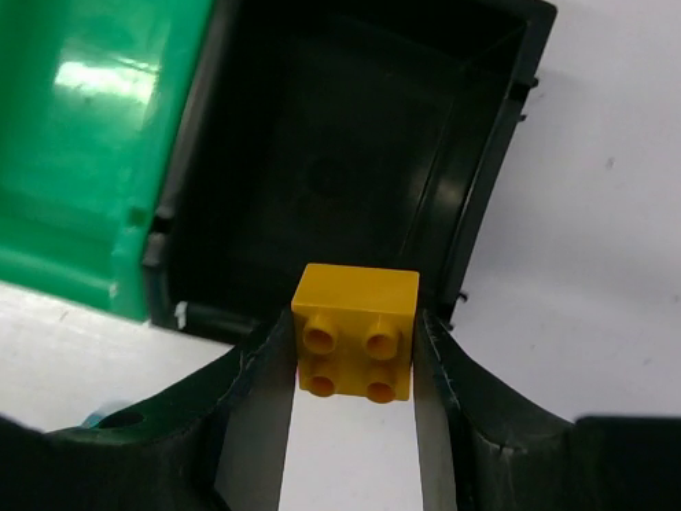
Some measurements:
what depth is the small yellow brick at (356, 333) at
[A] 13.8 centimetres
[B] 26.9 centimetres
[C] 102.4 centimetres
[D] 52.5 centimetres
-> A
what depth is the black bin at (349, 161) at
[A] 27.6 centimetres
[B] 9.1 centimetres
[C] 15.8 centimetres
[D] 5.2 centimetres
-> A
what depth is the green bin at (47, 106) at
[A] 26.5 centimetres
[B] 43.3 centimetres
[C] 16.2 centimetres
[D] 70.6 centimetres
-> A
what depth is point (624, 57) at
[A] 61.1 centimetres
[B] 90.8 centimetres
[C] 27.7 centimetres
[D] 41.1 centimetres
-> C
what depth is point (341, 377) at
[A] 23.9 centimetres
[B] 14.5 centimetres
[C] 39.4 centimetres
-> B
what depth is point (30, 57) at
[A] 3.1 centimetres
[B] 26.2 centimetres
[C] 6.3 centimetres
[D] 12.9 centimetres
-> B
